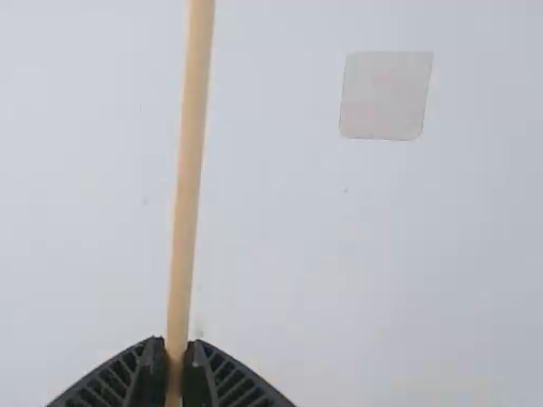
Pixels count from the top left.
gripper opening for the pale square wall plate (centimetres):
6
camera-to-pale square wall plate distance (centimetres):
33
